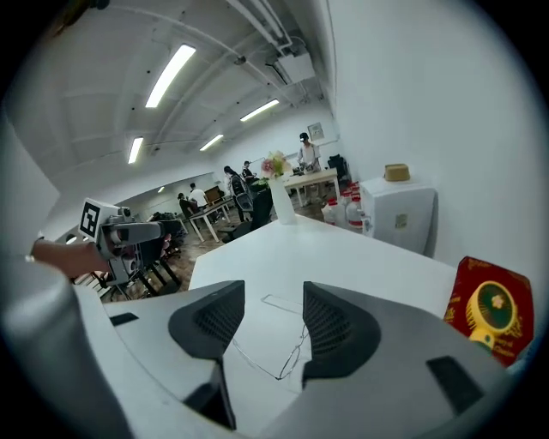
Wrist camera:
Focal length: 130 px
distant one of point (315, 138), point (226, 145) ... point (226, 145)
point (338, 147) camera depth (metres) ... 4.1
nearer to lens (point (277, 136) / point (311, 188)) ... point (311, 188)
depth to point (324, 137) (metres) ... 4.1
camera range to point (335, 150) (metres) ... 4.2
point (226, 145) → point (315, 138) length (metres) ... 3.9
